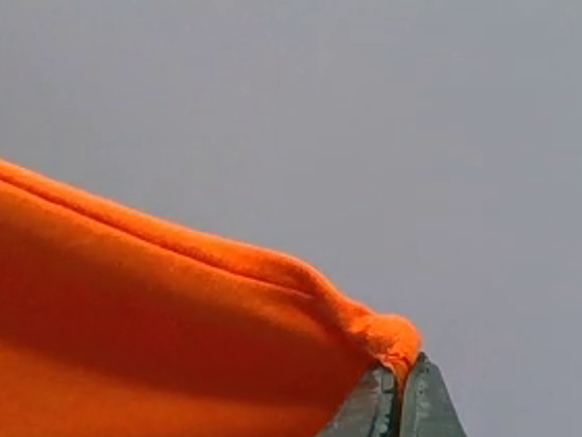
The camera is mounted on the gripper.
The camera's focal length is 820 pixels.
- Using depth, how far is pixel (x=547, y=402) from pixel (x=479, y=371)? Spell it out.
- eight centimetres
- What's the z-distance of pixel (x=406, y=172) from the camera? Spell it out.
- eighty-one centimetres
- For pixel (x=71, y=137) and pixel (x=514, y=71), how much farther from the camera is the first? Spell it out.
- thirteen centimetres
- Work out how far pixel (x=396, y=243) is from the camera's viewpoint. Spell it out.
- eighty-two centimetres
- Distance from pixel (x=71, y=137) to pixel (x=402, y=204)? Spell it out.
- thirty-five centimetres
